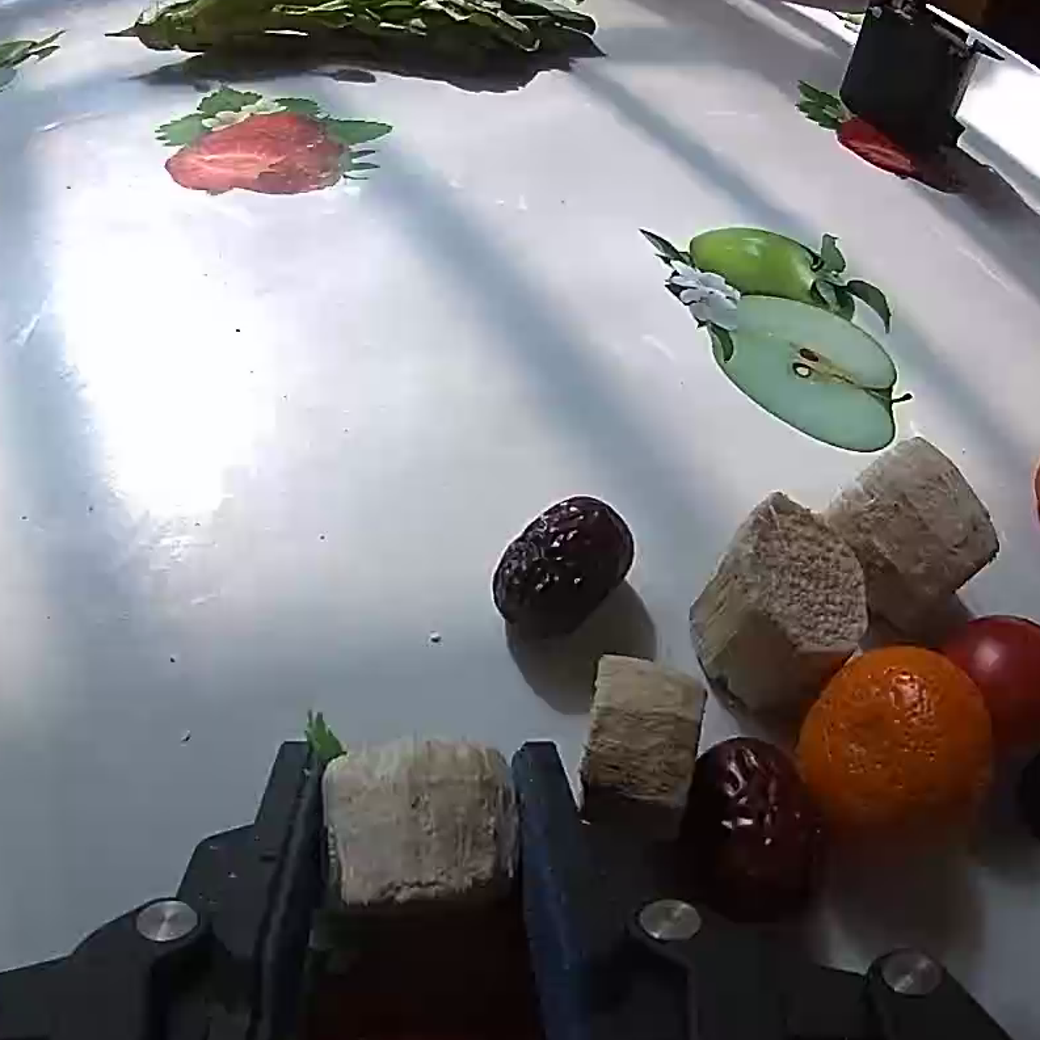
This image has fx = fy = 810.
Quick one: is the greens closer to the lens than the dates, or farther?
farther
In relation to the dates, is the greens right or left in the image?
left
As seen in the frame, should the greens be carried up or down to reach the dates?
down
